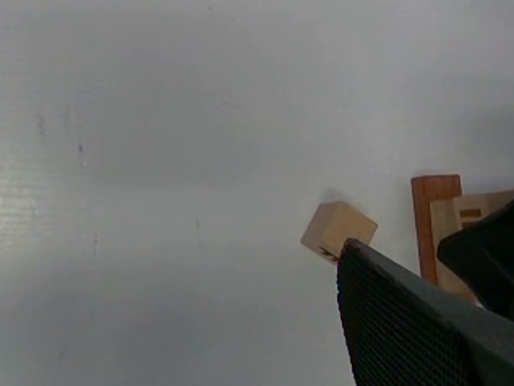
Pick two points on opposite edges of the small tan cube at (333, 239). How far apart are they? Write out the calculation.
Physical size: about 3.6 cm
Edge pixels: (323, 257), (353, 209)
Size in the image = sqrt((353 - 323)^2 + (257 - 209)^2) = 57 px
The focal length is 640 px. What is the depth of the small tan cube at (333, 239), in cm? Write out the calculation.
Distance from the camera = focal length * physical size / size in the image = 640 * 3.6 / 57 = 40.4 cm
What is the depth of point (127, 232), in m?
0.388
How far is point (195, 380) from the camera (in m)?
0.387
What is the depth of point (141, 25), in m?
0.406
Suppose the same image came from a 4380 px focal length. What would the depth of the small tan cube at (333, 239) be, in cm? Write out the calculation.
Distance from the camera = focal length * physical size / size in the image = 4380 * 3.6 / 57 = 276.6 cm
